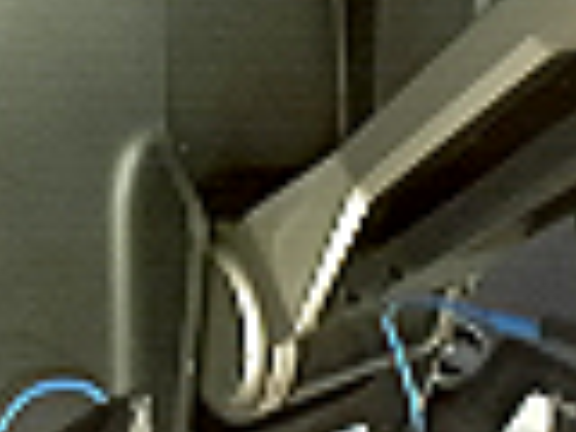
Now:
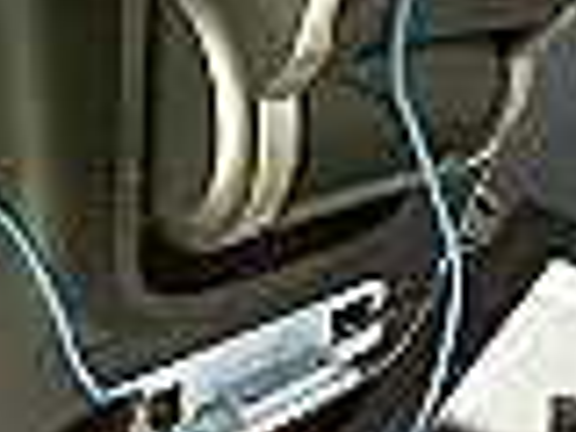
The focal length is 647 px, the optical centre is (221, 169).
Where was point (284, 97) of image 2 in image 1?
[287, 334]
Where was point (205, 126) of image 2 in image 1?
[235, 342]
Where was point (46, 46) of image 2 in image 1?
[138, 287]
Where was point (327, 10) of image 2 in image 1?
[312, 292]
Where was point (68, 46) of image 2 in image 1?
[152, 288]
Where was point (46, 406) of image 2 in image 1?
out of view
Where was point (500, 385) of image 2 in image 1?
out of view
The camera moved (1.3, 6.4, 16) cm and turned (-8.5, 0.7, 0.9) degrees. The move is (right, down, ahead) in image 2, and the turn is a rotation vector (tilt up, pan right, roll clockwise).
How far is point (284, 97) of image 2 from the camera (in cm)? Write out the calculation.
Match in image 1: (287, 334)
Lens distortion: small
With the camera's turn undone = (287, 334) rotated by (8.5, -0.7, -0.9) degrees = (279, 234)
Parallax in y = 234 - 97 = 137 px
Pixels from centre = 234 - 169 = 65 px
Depth = (focal length * move down - pixels from centre * move ahead) / parallax = (647 * 6.4 - 65 * 16) / 137 = (4140.8 - 1040) / 137 = 3100.8 / 137 = 22.6 cm
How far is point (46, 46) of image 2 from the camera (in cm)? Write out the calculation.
Match in image 1: (138, 287)
Lens distortion: small
With the camera's turn undone = (138, 287) rotated by (8.5, -0.7, -0.9) degrees = (132, 191)
Parallax in y = 191 - 46 = 145 px
Pixels from centre = 191 - 169 = 22 px
Depth = (focal length * move down - pixels from centre * move ahead) / parallax = (647 * 6.4 - 22 * 16) / 145 = (4140.8 - 352) / 145 = 3788.8 / 145 = 26.1 cm
